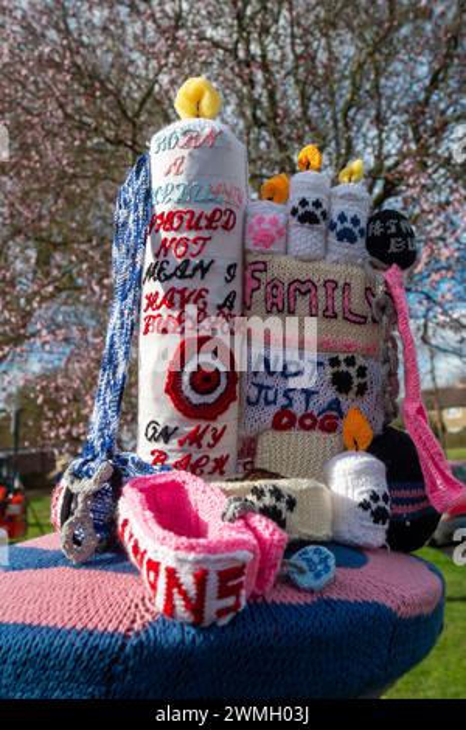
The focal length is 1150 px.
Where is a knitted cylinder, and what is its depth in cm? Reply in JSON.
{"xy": [191, 298], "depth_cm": 111.4}
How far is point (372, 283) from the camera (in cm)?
117.3
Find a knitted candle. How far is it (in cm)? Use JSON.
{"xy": [308, 208], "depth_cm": 113.7}
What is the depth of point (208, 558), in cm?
83.9
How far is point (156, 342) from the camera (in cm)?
112.2
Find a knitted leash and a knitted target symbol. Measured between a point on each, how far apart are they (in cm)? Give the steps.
Knitted leash: at (111, 370), depth ≈ 109.7 cm
Knitted target symbol: at (202, 378), depth ≈ 110.8 cm
Offset across the image ≈ 8.8 cm
Depth offset = 110.8 - 109.7 = 1.1 cm
Straight-line distance = sqrt(offset across the image^2 + depth offset^2) = sqrt(8.8^2 + 1.1^2) = 8.9 cm
